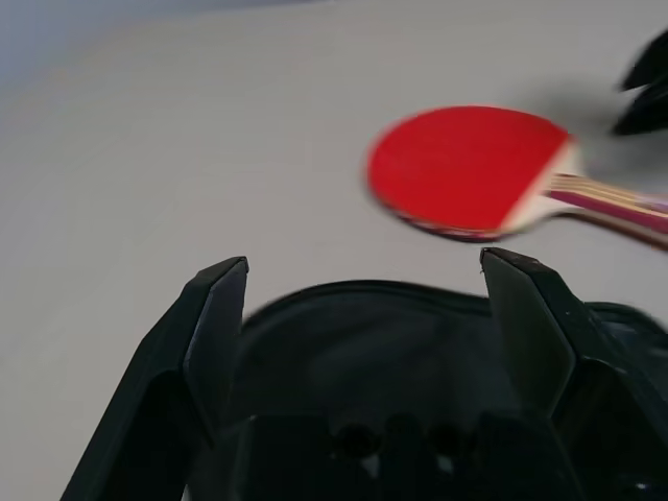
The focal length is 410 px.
Estimate the camera's range to pixel (630, 117).
Roughly 13.0 inches from the viewpoint.
I want the depth gap: how far behind pixel (294, 399) is pixel (129, 347)?
My estimate is 1.6 inches.
Work out which of pixel (167, 189) and pixel (631, 157) is closer to the camera.
The closer one is pixel (631, 157).
If I'm looking through this camera, how far away is pixel (221, 181)?
Maybe 15.3 inches.
Find the distance between pixel (129, 347) and pixel (221, 181).
Just about 6.9 inches.
how far away is pixel (95, 324) from the camera in this shot
11.6 inches.
Say how far pixel (167, 189) is from pixel (630, 117).
Approximately 16.1 inches.
dist pixel (294, 399) to pixel (95, 324)?
My estimate is 6.5 inches.
